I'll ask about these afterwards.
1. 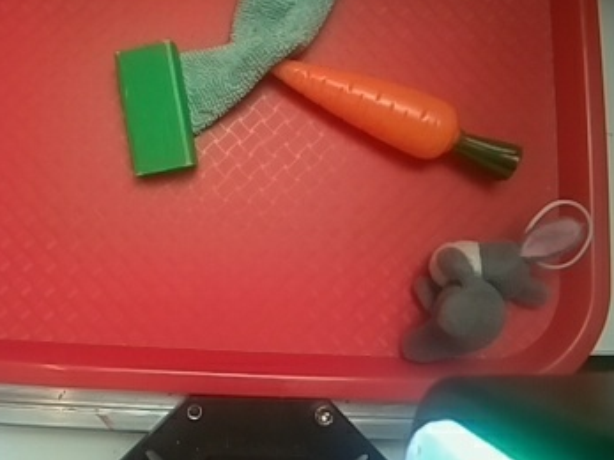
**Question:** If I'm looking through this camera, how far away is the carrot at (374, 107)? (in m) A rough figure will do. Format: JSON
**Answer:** {"result_m": 0.31}

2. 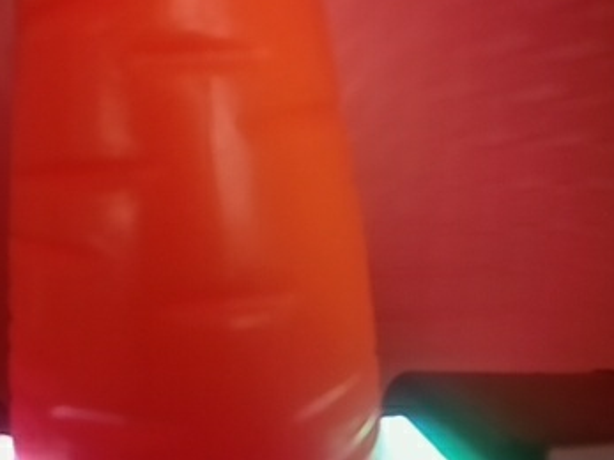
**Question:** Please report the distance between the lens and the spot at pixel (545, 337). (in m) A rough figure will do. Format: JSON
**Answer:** {"result_m": 0.15}

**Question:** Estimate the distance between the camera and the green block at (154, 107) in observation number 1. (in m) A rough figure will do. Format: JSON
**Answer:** {"result_m": 0.29}

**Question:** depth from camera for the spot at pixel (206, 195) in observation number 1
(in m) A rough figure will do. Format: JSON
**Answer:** {"result_m": 0.30}

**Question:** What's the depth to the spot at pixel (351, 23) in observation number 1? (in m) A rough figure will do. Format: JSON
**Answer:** {"result_m": 0.32}

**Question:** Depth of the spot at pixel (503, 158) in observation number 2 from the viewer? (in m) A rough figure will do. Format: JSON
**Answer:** {"result_m": 0.14}

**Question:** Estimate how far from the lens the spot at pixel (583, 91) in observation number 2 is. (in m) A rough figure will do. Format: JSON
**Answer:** {"result_m": 0.14}

